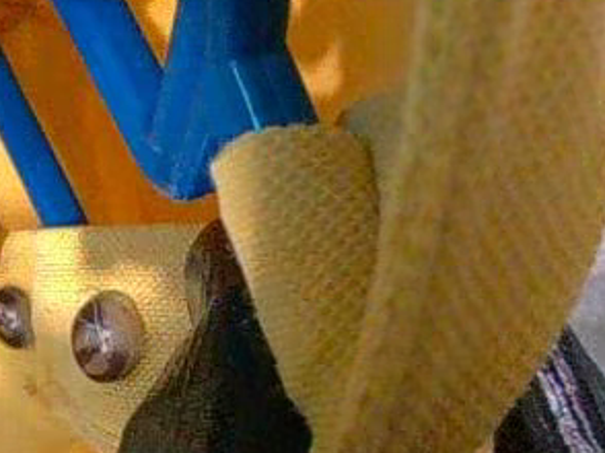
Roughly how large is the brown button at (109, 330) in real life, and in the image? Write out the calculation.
Physical span ≈ 1.0 cm
Edges: (109, 291), (109, 379)
Span in the image = 379 - 291 = 88 px
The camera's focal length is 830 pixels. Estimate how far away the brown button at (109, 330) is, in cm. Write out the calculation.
Depth = focal length × physical span / span in the image = 830 × 1.0 / 88 = 9.4 cm
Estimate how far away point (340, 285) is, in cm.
6.4
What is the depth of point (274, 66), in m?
0.075
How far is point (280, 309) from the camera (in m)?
0.063
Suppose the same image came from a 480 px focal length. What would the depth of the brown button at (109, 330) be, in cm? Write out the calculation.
Depth = focal length × physical span / span in the image = 480 × 1.0 / 88 = 5.5 cm
